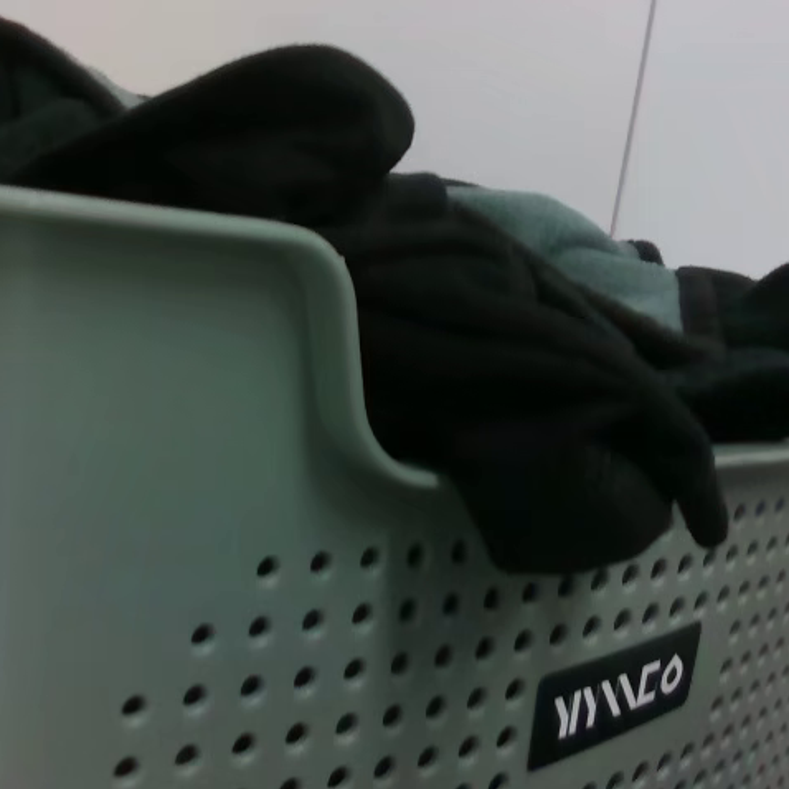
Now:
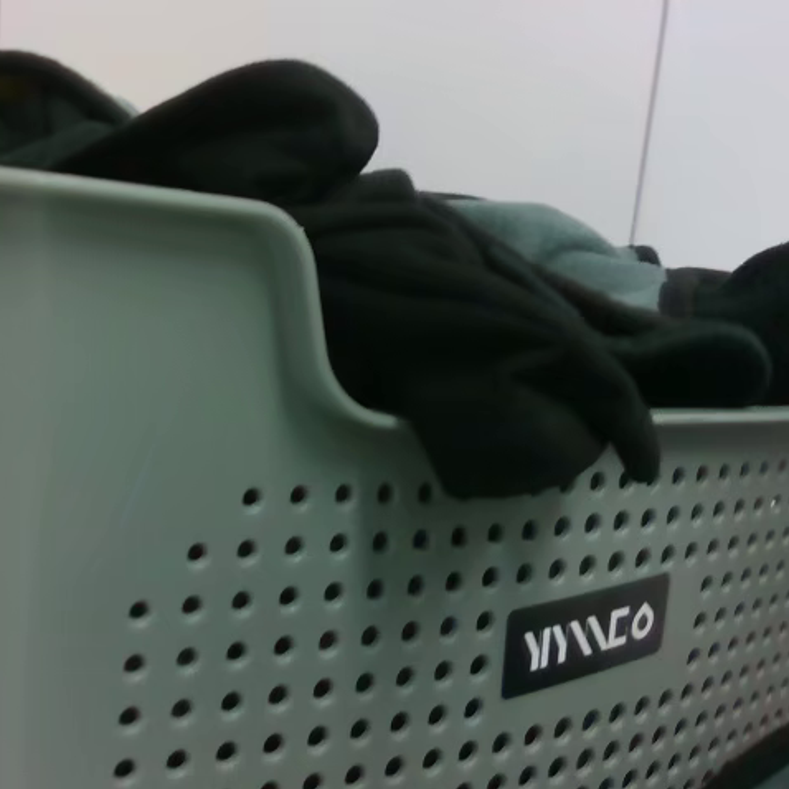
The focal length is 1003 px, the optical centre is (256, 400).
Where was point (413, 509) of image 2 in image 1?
[445, 570]
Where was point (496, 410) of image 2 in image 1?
[557, 472]
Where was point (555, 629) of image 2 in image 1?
[585, 692]
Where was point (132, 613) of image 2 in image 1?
[125, 709]
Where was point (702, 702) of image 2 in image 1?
[721, 750]
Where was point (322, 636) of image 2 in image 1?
[340, 719]
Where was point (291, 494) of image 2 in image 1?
[311, 561]
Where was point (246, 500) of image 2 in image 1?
[260, 572]
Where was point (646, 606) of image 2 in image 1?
[676, 658]
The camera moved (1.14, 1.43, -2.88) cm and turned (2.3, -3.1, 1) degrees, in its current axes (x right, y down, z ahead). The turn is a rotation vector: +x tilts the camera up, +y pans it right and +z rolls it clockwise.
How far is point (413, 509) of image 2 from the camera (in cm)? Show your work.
Match in image 1: (445, 570)
Lens distortion: small
Corrected for the turn = (445, 570) rotated by (-2.3, 3.1, -1) degrees = (507, 610)
Disparity in y = 610 - 509 = 101 px
Pixels from centre = 610 - 400 = 210 px
Depth = (focal length * move down - pixels from centre * move ahead) / disparity = (1003 * 1.43 - 210 * (-2.88)) / 101 = (1434.29 - (-604.8)) / 101 = 2039.09 / 101 = 20.2 cm
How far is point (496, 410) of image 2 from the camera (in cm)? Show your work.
Match in image 1: (557, 472)
Lens distortion: small
Corrected for the turn = (557, 472) rotated by (-2.3, 3.1, -1) degrees = (620, 508)
Disparity in x = 620 - 496 = 124 px
Pixels from centre = 620 - 256 = 364 px
Depth = (focal length * move right - pixels from centre * move ahead) / disparity = (1003 * 1.14 - 364 * (-2.88)) / 124 = (1143.42 - (-1048.32)) / 124 = 2191.74 / 124 = 17.7 cm
